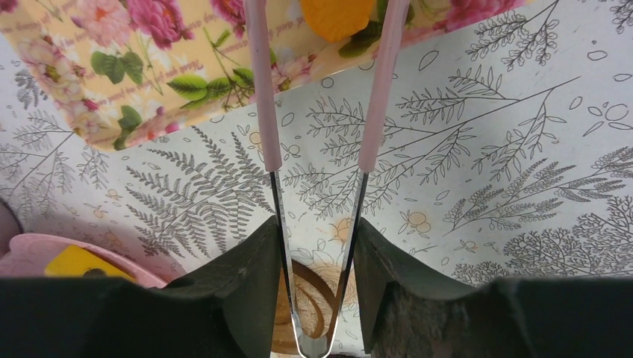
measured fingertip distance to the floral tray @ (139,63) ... 14.0 centimeters
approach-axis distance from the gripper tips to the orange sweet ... 6.7 centimeters
